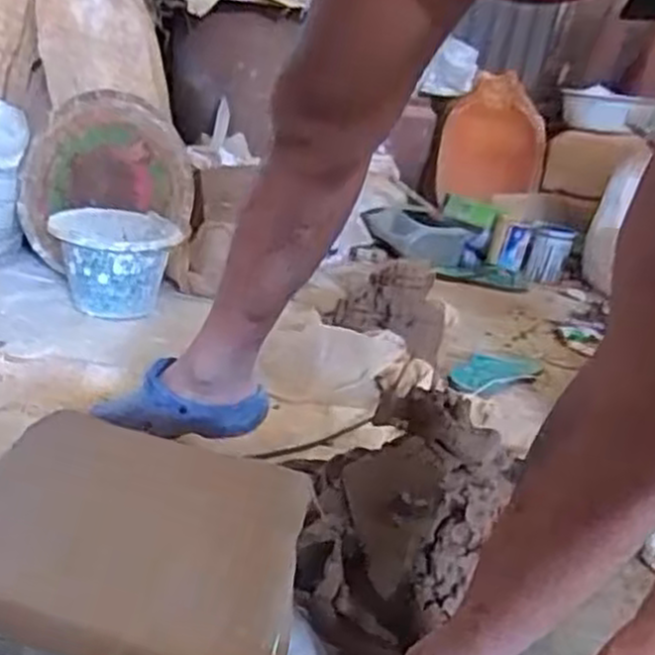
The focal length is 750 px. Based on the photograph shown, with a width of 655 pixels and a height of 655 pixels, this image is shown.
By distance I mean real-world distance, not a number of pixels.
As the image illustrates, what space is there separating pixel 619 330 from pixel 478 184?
7.112ft

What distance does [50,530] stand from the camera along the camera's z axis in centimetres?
49.2

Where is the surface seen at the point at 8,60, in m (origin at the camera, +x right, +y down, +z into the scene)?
(-0.778, -0.616, 1.894)

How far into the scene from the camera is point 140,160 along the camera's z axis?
1.620 m

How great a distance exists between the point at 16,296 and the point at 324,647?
1003 mm

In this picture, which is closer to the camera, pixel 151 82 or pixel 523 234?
pixel 151 82

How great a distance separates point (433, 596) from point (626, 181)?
1642mm

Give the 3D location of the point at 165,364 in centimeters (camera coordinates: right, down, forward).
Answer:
(-21.3, 5.2, 96.5)

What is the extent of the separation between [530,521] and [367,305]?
93.8cm

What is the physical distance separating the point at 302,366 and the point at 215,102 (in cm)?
96.0

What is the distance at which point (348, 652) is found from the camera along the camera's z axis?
2.298 ft

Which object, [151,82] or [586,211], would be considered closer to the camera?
[151,82]

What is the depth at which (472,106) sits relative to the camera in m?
2.553

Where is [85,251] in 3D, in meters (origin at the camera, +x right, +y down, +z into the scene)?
(-0.446, -0.129, 1.378)

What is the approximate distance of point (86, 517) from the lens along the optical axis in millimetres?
510

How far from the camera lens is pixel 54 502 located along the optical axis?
1.710ft

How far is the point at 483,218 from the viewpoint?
7.239 ft

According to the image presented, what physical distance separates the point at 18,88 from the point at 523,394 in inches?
55.32

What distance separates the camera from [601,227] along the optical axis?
214.7 cm

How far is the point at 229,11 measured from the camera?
1924 millimetres
